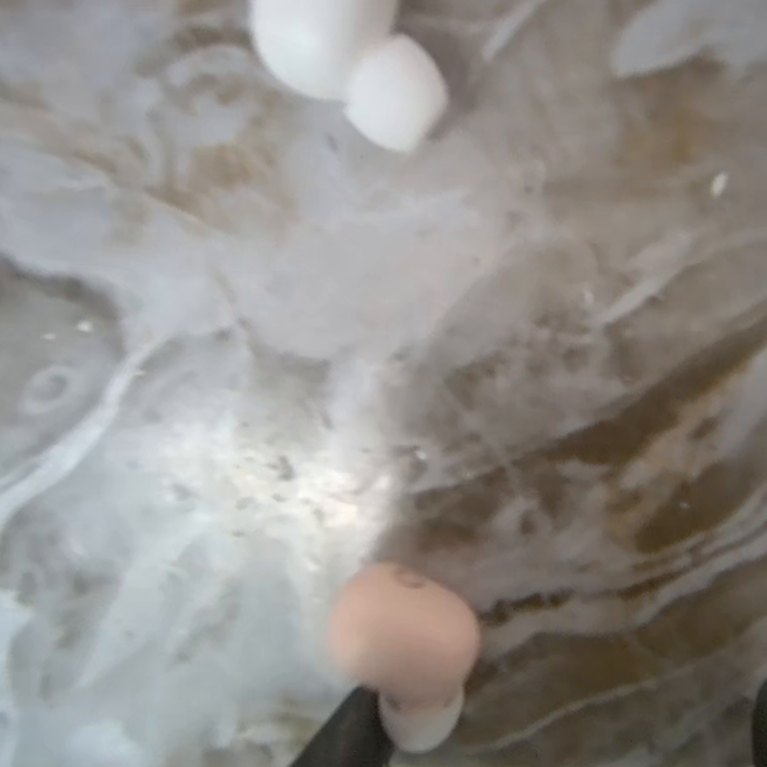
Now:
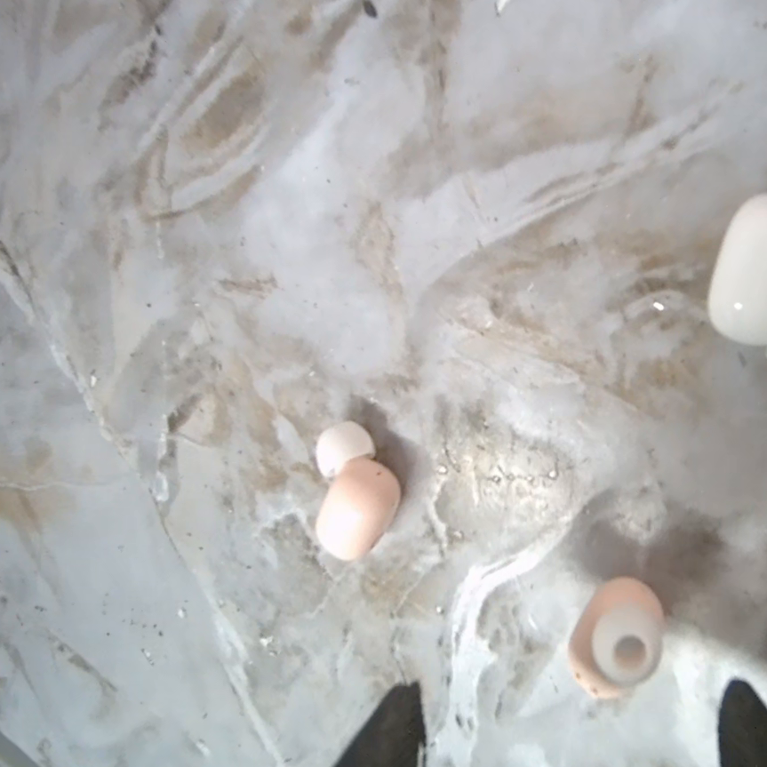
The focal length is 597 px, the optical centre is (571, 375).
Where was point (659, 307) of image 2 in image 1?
[215, 69]
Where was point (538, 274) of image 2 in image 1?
[21, 16]
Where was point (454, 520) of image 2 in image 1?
out of view
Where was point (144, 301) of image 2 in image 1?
out of view
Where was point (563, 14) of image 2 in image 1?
out of view
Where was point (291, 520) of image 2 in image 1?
out of view
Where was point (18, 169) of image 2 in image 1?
out of view
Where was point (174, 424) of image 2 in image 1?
out of view
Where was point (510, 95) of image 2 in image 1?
out of view
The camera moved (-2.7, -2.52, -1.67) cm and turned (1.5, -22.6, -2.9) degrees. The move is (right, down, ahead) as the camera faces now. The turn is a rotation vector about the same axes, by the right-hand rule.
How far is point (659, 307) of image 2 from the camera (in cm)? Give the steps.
In image 1: (215, 69)
Lens distortion: small, but non-square pixels can throw off triangulation
Depth ≈ 10.7 cm
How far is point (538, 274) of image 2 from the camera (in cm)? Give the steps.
In image 1: (21, 16)
Lens distortion: small, but non-square pixels can throw off triangulation
Depth ≈ 11.5 cm
